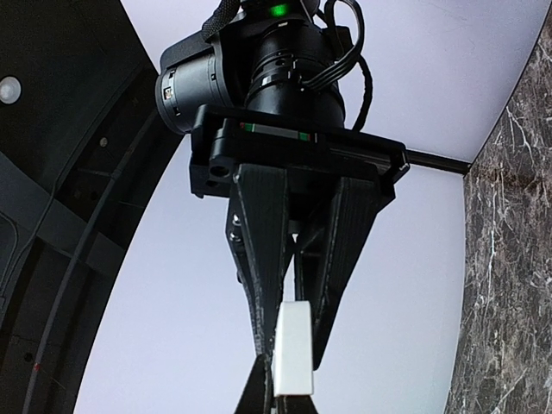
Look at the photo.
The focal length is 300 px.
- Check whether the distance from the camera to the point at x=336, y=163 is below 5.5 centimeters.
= No.
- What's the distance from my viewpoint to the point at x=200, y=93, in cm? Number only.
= 18.6
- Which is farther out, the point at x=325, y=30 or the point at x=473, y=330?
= point at x=473, y=330
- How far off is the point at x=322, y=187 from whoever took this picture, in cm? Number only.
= 11.8
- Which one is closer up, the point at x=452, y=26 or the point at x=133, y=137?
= point at x=452, y=26
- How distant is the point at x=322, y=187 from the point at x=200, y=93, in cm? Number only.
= 11.8
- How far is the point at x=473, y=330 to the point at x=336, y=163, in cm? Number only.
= 61.2
